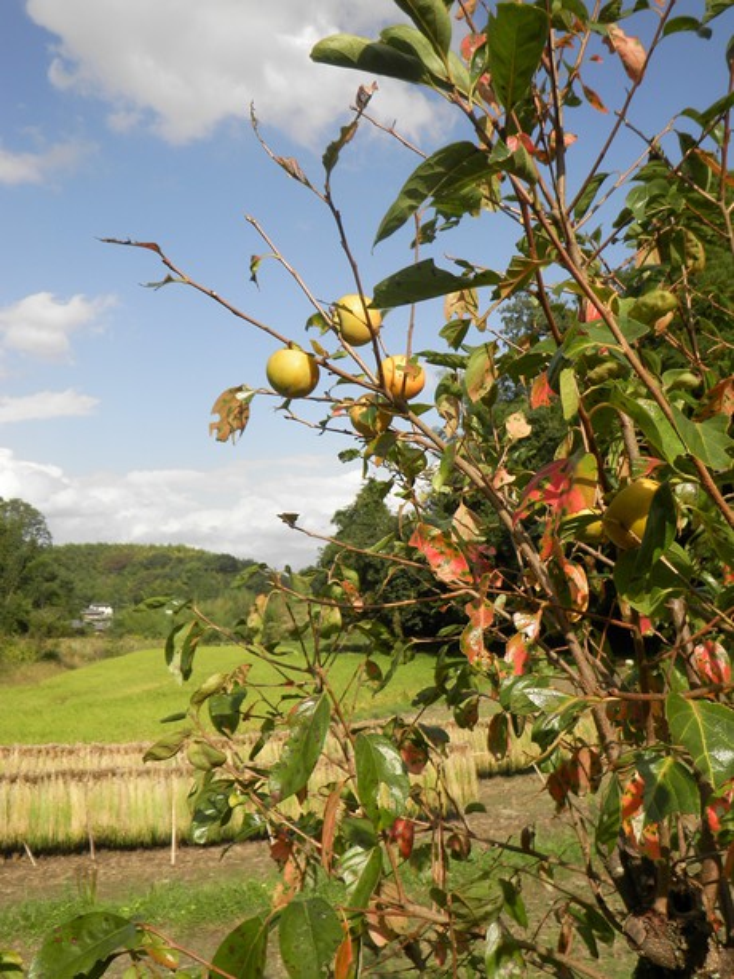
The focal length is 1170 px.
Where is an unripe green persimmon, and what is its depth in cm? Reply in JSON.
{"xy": [629, 513], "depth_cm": 110.7}
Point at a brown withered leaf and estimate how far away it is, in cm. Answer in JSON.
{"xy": [232, 414], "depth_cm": 141.2}
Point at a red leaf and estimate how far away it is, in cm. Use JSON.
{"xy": [562, 486], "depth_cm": 110.3}
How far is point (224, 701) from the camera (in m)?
1.640
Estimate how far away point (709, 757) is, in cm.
102.4
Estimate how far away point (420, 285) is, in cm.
98.9
